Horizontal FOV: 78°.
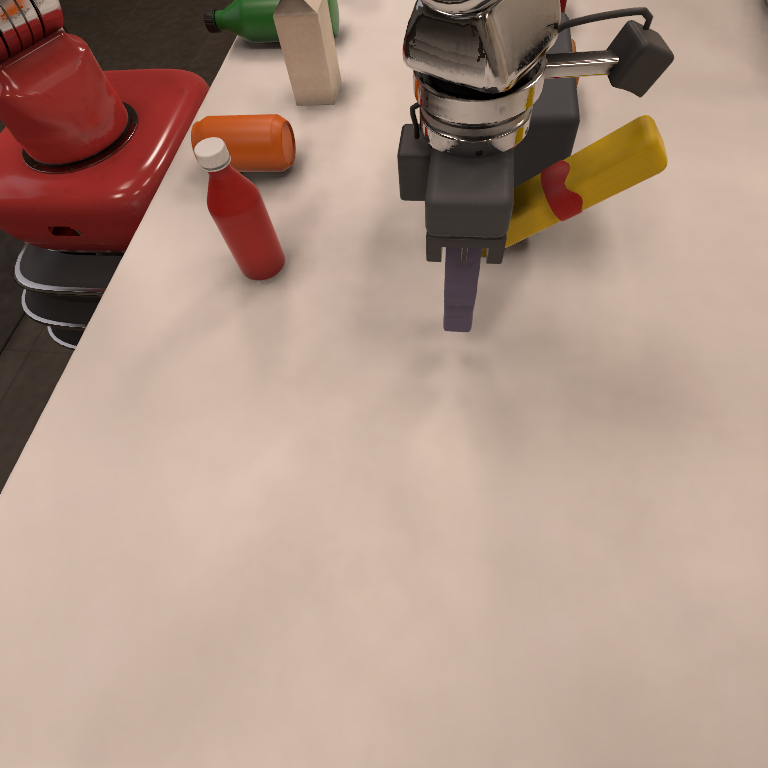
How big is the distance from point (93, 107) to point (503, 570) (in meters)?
0.765

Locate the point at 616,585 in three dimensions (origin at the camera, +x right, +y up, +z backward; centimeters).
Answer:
(17.4, -15.1, -35.3)

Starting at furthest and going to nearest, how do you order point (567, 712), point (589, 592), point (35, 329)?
point (35, 329) > point (589, 592) > point (567, 712)

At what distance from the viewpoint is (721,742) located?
0.996 feet

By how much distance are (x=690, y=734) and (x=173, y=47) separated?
3324mm

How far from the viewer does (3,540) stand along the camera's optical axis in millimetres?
421

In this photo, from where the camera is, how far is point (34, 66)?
23.39 inches

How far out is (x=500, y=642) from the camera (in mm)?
343

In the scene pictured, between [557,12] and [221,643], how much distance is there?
454 mm

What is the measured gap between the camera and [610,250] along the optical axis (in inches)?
19.98

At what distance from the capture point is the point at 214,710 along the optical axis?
341 mm

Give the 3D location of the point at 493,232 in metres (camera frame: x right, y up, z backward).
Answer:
(0.062, 0.085, -0.266)

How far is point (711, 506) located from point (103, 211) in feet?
2.597

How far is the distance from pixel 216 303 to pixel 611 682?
49.8 centimetres

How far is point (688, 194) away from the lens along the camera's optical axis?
535mm

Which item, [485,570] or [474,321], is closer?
[485,570]

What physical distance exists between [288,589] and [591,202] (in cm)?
35.6

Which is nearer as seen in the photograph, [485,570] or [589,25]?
[485,570]

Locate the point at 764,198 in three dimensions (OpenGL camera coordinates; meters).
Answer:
(0.419, 0.204, -0.520)

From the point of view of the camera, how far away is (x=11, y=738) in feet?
1.135

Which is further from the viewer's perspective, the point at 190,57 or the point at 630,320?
the point at 190,57

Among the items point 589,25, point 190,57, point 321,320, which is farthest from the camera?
point 190,57

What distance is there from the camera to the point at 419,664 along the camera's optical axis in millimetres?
342
